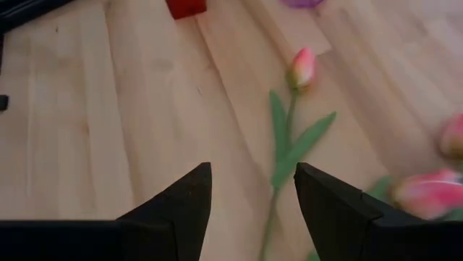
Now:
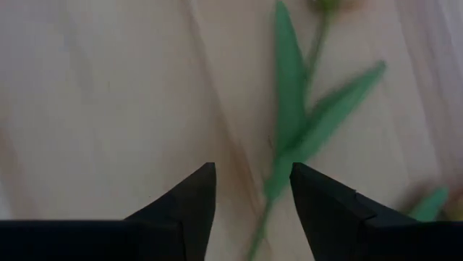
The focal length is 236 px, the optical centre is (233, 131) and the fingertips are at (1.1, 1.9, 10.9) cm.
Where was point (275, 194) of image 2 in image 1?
[280, 185]
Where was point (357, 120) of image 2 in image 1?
[325, 144]
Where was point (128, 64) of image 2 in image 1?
[198, 126]
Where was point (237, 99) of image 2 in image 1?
[254, 139]
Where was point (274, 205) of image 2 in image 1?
[280, 193]
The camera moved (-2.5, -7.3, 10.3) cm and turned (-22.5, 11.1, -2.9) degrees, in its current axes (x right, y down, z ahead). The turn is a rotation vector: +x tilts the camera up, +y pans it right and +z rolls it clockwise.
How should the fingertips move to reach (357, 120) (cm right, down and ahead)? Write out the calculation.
Match in image 1: (325, 144)
Lens distortion: small
Without the rotation = (325, 144) rotated by (22.5, -11.1, 2.9) degrees = (280, 53)
Disparity in x = 280 - 357 = -77 px
Pixels from centre = 280 - 233 = 47 px
Depth = (focal length × move right - pixels from centre × move ahead) / disparity = (236 × (-2.5) - 47 × 10.3) / (-77) = (-590 - 484.1) / (-77) = -1074.1 / (-77) = 13.9 cm
Right of the camera = (x - centre x) × depth / focal length = (357 - 233) × 13.9 / 236 = 7.3 cm
Down from the camera = (y - centre y) × depth / focal length = (120 - 131) × 13.9 / 236 = -0.6 cm
Offset = (right, down, depth) - fingertips = (7.3, -0.6, 13.9) - (1.1, 1.9, 10.9) = (6.2, -2.5, 3.0) cm
Between the fingers? no
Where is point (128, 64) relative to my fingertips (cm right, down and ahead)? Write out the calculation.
Match in image 1: (198, 126)
Lens distortion: small
Without the rotation = (198, 126) rotated by (22.5, -11.1, 2.9) degrees = (146, 21)
Disparity in y = 21 - 64 = -43 px
Pixels from centre = 21 - 131 = -110 px
Depth = (focal length × move down - pixels from centre × move ahead) / disparity = (236 × (-7.3) - (-110) × 10.3) / (-43) = (-1722.8 - (-1133)) / (-43) = -589.8 / (-43) = 13.7 cm
Right of the camera = (x - centre x) × depth / focal length = (128 - 233) × 13.7 / 236 = -6.1 cm
Down from the camera = (y - centre y) × depth / focal length = (64 - 131) × 13.7 / 236 = -3.9 cm
Offset = (right, down, depth) - fingertips = (-6.1, -3.9, 13.7) - (1.1, 1.9, 10.9) = (-7.2, -5.8, 2.8) cm
Between the fingers? no
